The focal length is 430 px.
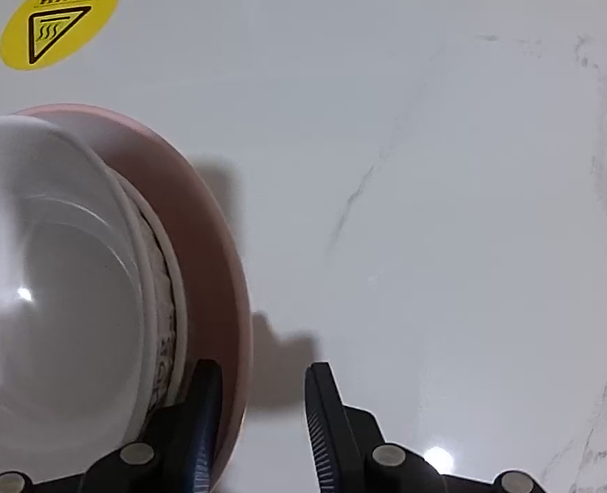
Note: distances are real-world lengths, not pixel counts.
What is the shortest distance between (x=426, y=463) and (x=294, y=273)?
0.401ft

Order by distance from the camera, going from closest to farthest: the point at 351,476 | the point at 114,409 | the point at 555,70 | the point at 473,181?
the point at 351,476
the point at 114,409
the point at 473,181
the point at 555,70

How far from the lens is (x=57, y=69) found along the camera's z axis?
0.22 m

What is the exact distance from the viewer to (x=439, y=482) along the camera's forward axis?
68 mm

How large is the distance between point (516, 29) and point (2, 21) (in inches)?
14.53

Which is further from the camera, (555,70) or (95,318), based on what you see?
(555,70)

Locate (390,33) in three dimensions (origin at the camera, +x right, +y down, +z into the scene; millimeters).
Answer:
(53, -123, 223)

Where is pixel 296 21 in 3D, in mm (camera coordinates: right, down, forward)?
(-1, -131, 225)

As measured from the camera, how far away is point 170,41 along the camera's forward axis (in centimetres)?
22.2

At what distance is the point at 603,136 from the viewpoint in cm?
21.1

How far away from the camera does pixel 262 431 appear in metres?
0.17

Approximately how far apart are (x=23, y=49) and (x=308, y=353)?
0.881ft

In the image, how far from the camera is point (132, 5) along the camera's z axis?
0.758ft

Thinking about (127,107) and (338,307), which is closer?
(338,307)

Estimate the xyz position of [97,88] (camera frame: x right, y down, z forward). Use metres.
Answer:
(-0.117, -0.093, 0.214)

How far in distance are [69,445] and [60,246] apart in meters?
0.07

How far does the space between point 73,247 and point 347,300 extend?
0.376 ft

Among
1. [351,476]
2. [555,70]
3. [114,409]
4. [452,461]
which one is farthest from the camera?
[555,70]

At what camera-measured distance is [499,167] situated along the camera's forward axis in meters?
0.20

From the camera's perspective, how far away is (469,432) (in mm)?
172

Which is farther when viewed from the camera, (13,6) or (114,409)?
(13,6)

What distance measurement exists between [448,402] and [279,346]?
8.1 centimetres

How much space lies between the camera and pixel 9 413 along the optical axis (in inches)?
4.61
